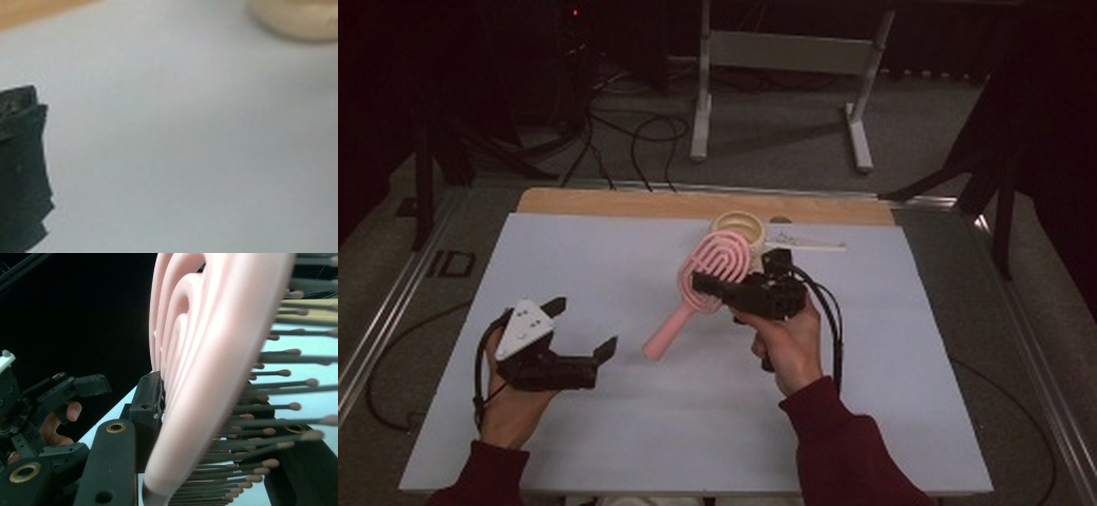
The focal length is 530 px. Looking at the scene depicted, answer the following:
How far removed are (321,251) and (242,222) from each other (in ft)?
0.14

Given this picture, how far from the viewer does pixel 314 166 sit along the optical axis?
280 mm

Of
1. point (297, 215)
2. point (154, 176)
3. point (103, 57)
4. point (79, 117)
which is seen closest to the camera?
point (297, 215)

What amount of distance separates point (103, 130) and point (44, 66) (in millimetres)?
81

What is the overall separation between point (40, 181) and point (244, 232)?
0.18m

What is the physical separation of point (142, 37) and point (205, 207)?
0.16 meters

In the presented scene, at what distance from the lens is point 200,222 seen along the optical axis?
0.865 feet

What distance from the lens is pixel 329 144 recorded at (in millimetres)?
291

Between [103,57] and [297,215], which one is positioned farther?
[103,57]

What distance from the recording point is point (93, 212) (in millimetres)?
276

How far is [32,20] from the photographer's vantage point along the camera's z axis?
1.503ft

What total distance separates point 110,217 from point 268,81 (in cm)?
13.4

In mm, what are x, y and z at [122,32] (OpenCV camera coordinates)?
(-33, -69, 397)

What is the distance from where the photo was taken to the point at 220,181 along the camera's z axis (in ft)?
0.93

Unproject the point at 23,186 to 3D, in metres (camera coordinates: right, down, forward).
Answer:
(-0.021, 0.009, 0.084)

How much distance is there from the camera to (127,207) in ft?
0.91

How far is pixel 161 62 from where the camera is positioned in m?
0.36

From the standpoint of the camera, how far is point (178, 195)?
0.28 m

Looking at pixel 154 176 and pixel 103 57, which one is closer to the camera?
pixel 154 176

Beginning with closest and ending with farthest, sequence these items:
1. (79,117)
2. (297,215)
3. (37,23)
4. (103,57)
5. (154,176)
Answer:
(297,215) < (154,176) < (79,117) < (103,57) < (37,23)

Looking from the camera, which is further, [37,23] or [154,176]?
[37,23]

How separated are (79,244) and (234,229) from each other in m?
0.07

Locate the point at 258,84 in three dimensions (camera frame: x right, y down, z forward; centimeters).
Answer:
(5.9, -2.7, 33.6)
